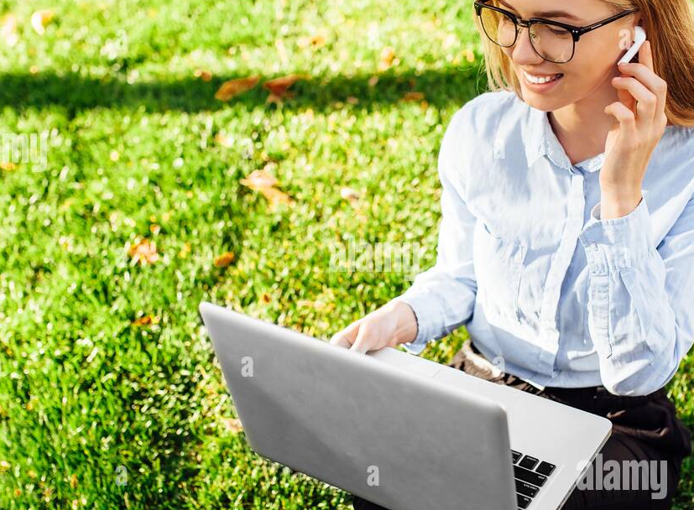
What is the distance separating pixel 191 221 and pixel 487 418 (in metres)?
2.68

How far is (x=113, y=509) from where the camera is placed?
2910 millimetres

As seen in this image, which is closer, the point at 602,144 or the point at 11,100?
the point at 602,144

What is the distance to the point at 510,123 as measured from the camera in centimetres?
232

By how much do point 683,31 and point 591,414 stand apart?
0.91m

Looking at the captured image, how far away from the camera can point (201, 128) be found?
4470 mm

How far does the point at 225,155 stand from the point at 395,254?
1.06m

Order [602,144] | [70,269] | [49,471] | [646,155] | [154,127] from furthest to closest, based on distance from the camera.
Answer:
[154,127]
[70,269]
[49,471]
[602,144]
[646,155]

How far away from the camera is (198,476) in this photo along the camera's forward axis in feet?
9.94

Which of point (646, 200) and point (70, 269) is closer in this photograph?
point (646, 200)

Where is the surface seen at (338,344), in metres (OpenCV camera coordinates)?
(-0.02, 0.22, 2.16)

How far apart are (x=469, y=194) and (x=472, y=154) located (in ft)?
0.34

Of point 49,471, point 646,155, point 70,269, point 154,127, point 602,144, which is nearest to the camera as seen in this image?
point 646,155

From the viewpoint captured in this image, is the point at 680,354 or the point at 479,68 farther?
the point at 479,68

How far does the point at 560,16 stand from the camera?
1904 mm

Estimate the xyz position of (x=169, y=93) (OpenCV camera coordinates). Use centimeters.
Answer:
(-93, -84, 472)

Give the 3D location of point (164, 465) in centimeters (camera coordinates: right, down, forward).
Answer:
(-64, 73, 308)

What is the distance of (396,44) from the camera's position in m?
4.87

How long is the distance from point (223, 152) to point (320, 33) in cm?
114

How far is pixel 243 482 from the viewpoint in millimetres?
2976

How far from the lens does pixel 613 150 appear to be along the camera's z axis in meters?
1.84

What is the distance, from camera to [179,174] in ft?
13.8

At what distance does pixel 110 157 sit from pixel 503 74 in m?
2.53
